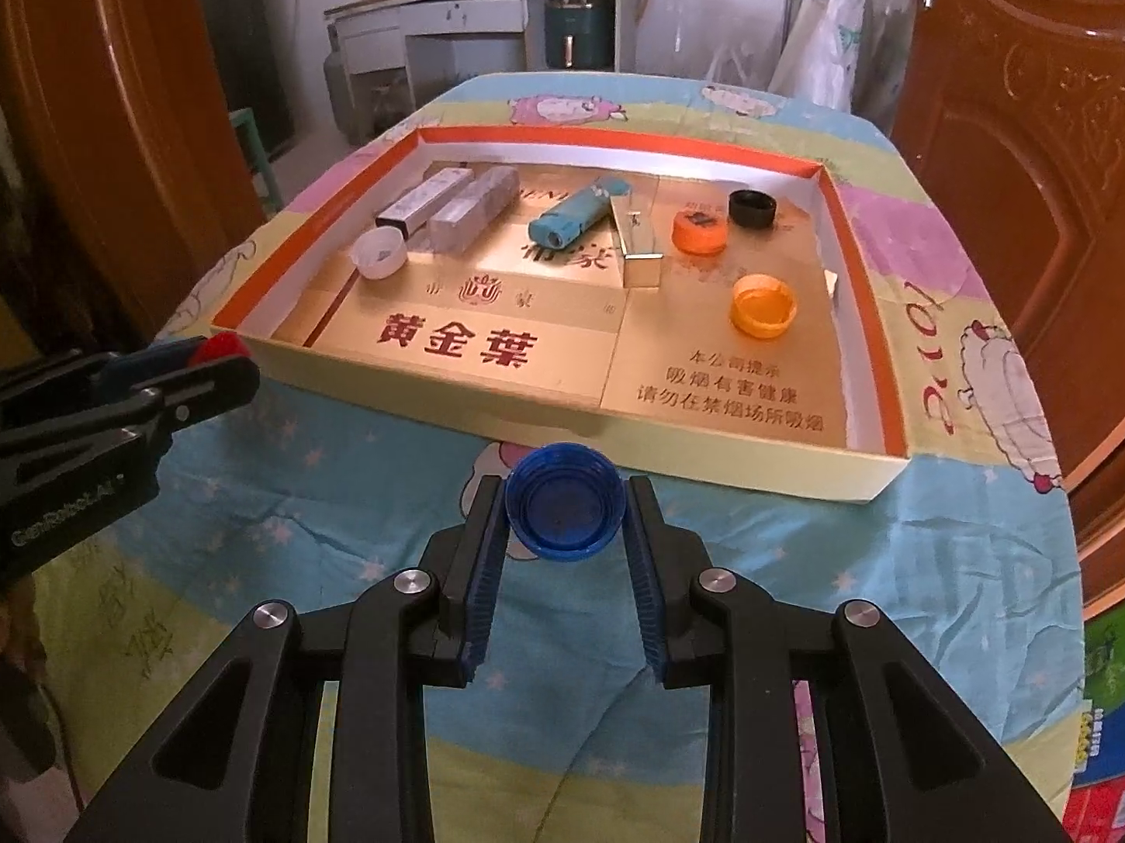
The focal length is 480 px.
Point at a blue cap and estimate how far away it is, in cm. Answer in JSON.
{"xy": [562, 494], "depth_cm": 11.7}
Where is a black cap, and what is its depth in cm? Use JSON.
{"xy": [752, 207], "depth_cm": 27.0}
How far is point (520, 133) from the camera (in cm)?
30.9
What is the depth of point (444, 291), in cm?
22.9
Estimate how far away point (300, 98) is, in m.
2.165
